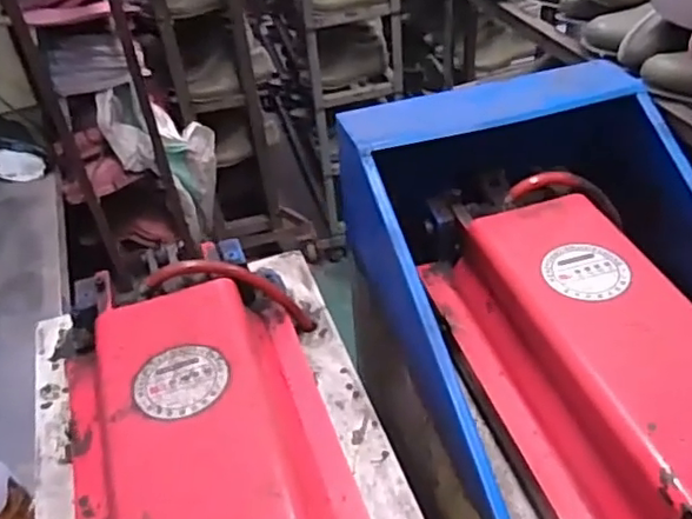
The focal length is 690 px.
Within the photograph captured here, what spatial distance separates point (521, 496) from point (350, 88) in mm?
1538

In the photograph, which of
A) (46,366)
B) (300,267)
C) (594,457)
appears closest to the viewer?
(594,457)

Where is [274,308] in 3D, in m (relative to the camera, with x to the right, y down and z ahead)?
(-0.093, 0.066, 0.902)

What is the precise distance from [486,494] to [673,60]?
608mm

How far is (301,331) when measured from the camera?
3.049ft

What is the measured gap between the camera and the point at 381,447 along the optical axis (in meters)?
0.776

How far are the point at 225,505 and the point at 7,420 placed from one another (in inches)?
26.78

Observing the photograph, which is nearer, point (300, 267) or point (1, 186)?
point (300, 267)

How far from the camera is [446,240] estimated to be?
917 mm

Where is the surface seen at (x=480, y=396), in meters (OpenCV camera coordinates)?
(0.157, 0.159, 0.792)

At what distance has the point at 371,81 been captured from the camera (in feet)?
6.861

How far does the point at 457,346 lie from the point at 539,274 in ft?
0.436

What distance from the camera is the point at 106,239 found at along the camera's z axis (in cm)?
175.6

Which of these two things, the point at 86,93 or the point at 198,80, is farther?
the point at 198,80

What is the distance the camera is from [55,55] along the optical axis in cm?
166.2

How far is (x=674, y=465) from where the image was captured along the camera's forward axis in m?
0.592

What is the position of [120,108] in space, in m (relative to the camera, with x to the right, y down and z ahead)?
(-0.559, -0.372, 1.734)

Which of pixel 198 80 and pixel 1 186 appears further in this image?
pixel 198 80

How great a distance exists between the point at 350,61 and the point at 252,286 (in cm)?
135.6

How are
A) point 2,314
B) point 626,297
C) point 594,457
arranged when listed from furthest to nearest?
1. point 2,314
2. point 626,297
3. point 594,457

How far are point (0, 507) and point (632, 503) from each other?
0.715 metres

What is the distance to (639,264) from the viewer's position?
0.777 metres

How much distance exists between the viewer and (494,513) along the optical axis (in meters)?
0.661
